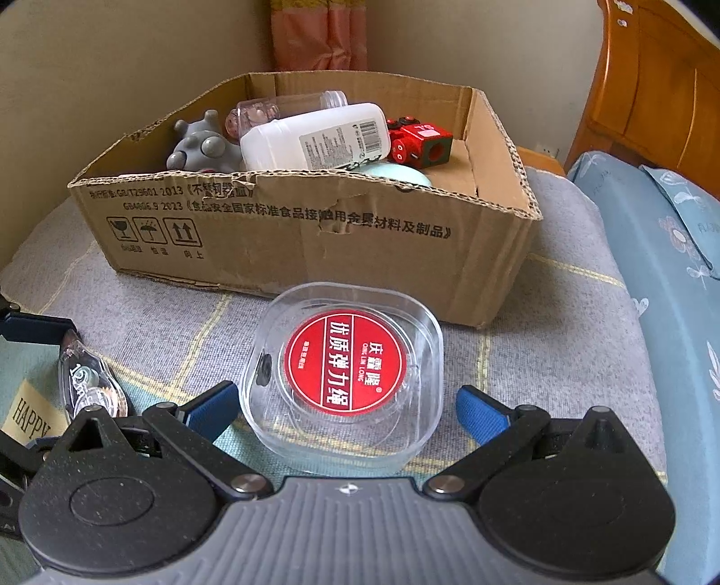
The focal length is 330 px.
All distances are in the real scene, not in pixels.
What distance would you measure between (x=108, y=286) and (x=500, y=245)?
0.241 meters

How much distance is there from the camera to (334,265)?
153 mm

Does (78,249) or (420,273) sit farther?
(78,249)

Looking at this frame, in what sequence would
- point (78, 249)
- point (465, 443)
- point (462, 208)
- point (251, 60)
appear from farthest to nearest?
point (251, 60), point (78, 249), point (465, 443), point (462, 208)

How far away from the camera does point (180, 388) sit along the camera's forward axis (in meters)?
0.153

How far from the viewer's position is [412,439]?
108mm

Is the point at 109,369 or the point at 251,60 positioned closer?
the point at 109,369

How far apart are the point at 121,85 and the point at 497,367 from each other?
1.914 ft

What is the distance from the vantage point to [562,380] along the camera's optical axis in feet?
0.516

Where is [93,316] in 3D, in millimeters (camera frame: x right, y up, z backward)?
(-170, -5, -177)

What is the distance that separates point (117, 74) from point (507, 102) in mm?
1073

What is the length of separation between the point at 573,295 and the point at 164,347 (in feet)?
0.865

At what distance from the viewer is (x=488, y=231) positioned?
4.75 inches

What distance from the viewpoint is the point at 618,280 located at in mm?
209

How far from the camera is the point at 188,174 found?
13.0 centimetres

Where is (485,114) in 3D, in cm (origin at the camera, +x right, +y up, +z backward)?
(10.8, 15.2, -21.4)

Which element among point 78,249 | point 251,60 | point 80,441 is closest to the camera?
point 80,441

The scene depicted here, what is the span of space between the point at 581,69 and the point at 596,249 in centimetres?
98.6

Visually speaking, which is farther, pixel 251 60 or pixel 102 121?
pixel 251 60

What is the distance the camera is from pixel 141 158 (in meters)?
0.195

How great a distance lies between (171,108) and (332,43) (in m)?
0.422

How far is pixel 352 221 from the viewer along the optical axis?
132mm

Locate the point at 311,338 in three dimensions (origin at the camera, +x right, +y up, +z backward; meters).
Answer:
(-0.014, -0.011, -0.126)
